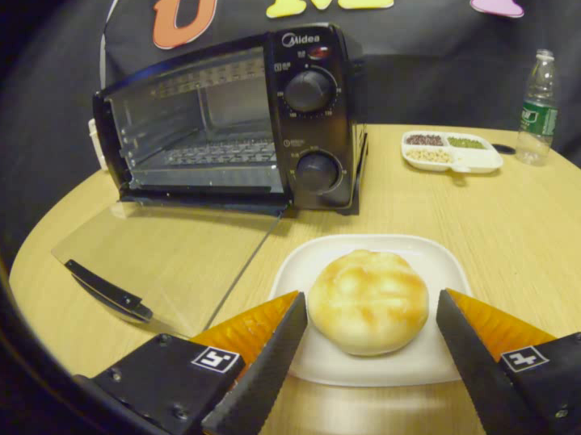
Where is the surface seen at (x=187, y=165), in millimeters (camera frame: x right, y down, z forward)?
(-149, -76, 335)

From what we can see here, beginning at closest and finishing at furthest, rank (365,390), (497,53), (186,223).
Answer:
1. (365,390)
2. (186,223)
3. (497,53)

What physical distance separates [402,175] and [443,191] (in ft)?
0.219

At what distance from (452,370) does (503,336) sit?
0.059 m

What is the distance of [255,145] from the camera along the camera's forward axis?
36.2 cm

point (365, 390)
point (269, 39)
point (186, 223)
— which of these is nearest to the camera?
point (365, 390)

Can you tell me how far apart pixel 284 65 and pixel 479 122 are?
0.644 meters

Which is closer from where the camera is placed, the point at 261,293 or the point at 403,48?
the point at 261,293

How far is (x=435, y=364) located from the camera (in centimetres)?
11.3

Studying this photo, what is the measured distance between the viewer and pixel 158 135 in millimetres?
348

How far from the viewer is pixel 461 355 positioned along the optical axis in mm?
83

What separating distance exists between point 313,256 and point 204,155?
24.7cm

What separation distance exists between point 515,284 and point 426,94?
0.610 meters

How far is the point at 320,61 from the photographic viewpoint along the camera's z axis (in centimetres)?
16.5

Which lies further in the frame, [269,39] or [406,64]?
[406,64]

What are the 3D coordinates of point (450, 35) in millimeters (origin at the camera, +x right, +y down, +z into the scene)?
(362, -532, 404)

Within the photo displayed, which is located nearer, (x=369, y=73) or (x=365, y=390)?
(x=365, y=390)

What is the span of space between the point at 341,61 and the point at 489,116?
62.6 cm

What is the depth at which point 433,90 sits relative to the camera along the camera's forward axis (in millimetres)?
520

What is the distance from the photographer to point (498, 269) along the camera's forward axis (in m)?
0.158

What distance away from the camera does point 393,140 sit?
43.6cm

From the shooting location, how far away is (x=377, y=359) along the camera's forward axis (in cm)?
12.9

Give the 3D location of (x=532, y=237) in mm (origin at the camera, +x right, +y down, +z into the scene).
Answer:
(229, 30, 169)
